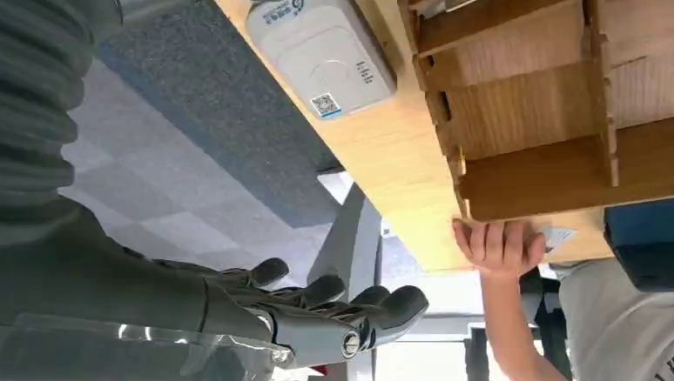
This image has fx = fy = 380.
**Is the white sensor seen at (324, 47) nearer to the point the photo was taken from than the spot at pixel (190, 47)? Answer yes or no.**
Yes

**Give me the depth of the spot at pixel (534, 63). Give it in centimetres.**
Around 25.2 centimetres

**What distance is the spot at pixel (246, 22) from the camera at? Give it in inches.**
Around 11.8 inches

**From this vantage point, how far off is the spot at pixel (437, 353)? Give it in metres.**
Around 3.405 metres

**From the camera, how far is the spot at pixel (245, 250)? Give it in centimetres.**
Around 258.1 centimetres

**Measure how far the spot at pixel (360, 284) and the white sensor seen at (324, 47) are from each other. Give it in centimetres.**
Around 125.6 centimetres

